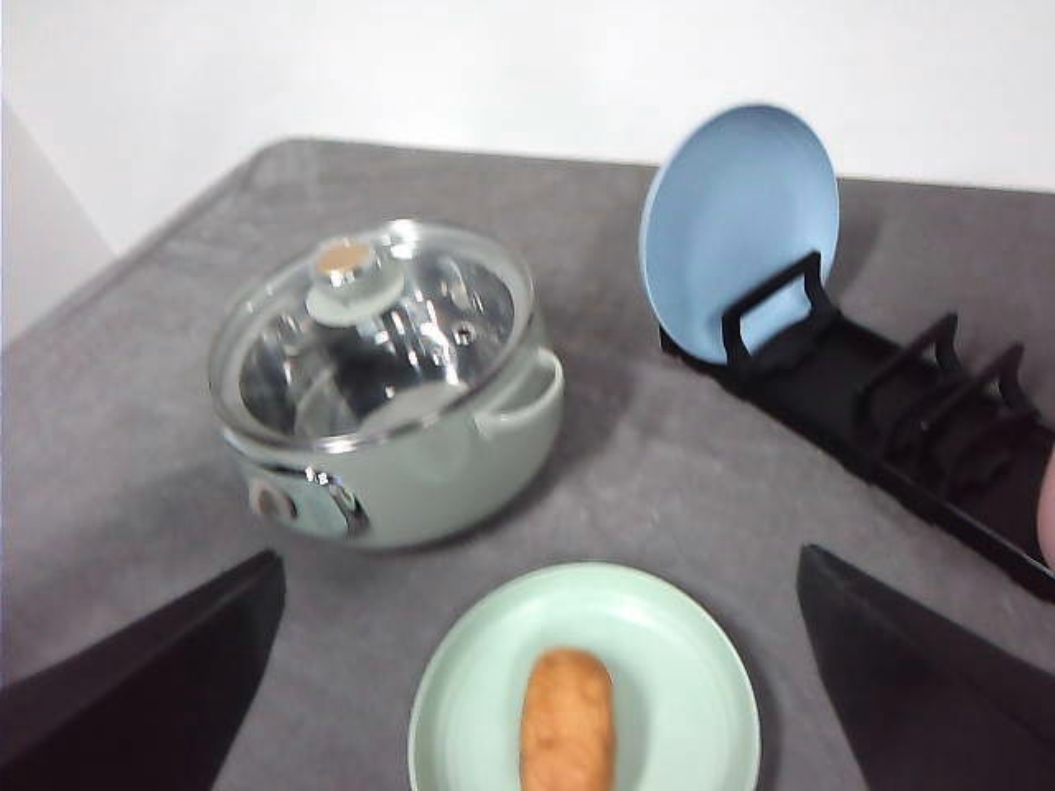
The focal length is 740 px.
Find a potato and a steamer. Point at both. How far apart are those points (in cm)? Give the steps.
Potato: at (569, 719), depth ≈ 40.1 cm
Steamer: at (398, 388), depth ≈ 64.1 cm
Offset across the image ≈ 22.7 cm
Depth offset = 64.1 − 40.1 = 24.0 cm
Total distance = √(offset across the image² + depth offset²) = √(22.7² + 24.0²) = 33.0 cm
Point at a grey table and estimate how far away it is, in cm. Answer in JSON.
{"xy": [660, 478], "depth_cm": 56.4}
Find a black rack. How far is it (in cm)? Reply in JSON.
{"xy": [890, 414], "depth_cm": 54.7}
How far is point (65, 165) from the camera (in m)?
1.46
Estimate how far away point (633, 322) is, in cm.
69.2
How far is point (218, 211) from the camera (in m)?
0.99
